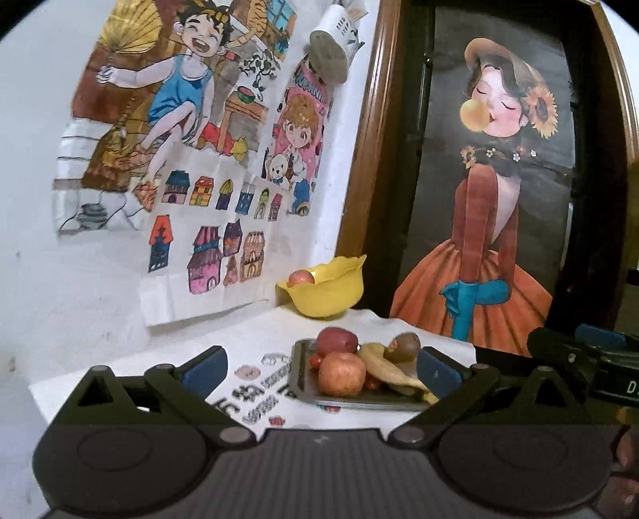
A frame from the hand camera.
Query: need distance the banana @ x=393, y=371 to the orange dress @ x=479, y=248
(Unit: metres) Tell me briefly.
Result: Somewhere around 0.738 meters.
Query: What's the depth of the banana @ x=393, y=371 in this frame? (Unit: metres) Tell me briefly.
Result: 0.384 meters or so.
Query: How far is it from the orange-red apple @ x=342, y=373 over to the brown kiwi @ x=403, y=346? (Unit: metres) Tell me briefly.
Result: approx 0.139 meters
Query: Which one is more in the foreground, the brown kiwi @ x=403, y=346 or the white tablecloth @ x=248, y=331? Tell me briefly.
Result: The closer one is the brown kiwi.
Query: which one closer to camera, the orange-red apple @ x=342, y=373 or the yellow bowl @ x=326, y=294? Tell me briefly.
Result: The orange-red apple is nearer.
Query: Say the depth of the point at x=316, y=375. (Unit: metres) Tell me briefly.
Result: I'd estimate 0.438 meters.
Query: How far is the metal tray @ x=304, y=383 from where the picture was taken? (Unit: metres) Tell me briefly.
Result: The metal tray @ x=304, y=383 sits about 0.404 meters away.
Query: What is the direct line distance between the yellow bowl @ x=326, y=294 and the dark red fruit @ x=338, y=339? (Unit: metres) Tell me briefly.
Result: roughly 0.199 meters
